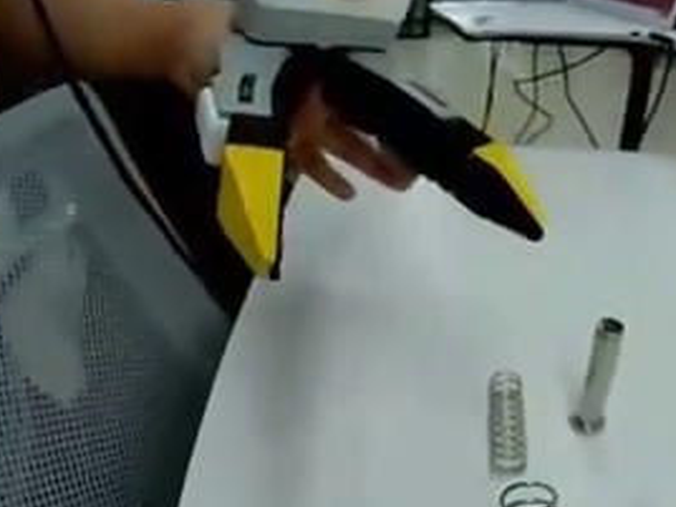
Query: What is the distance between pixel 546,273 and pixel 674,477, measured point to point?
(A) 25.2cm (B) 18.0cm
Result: (B) 18.0cm
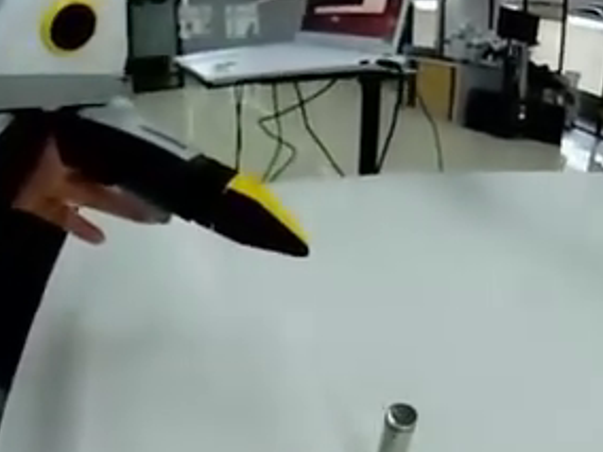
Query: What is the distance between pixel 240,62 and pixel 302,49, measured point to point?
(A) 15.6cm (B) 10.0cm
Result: (A) 15.6cm
